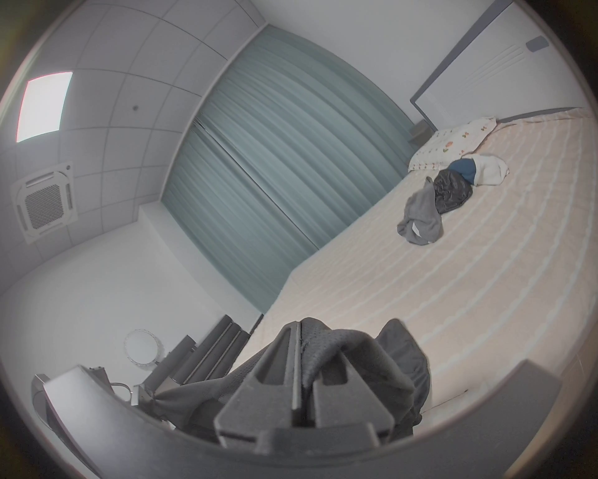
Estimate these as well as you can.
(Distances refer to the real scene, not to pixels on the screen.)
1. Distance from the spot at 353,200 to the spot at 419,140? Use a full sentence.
In the real scene, the spot at 419,140 and the spot at 353,200 are separated by 914 millimetres, point to point.
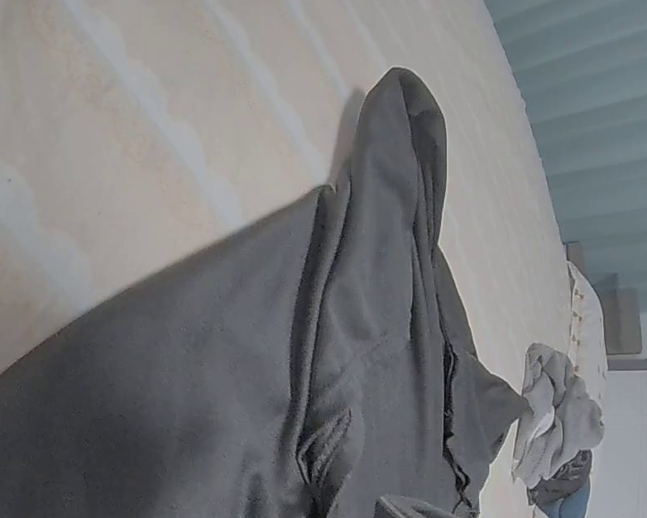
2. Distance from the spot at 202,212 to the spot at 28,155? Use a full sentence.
In the real scene, the spot at 28,155 and the spot at 202,212 are separated by 74 millimetres, point to point.
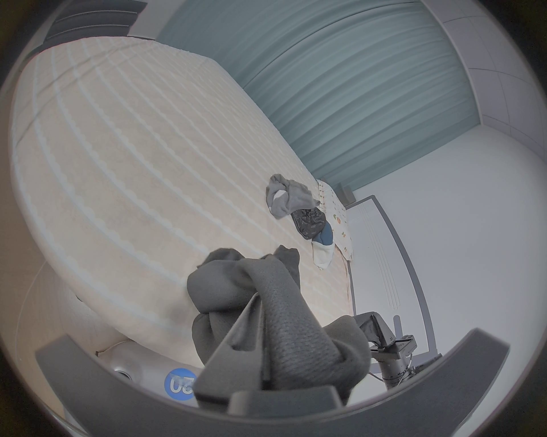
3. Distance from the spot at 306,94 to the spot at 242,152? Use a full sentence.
In the real scene, the spot at 242,152 and the spot at 306,94 are separated by 1186 millimetres, point to point.
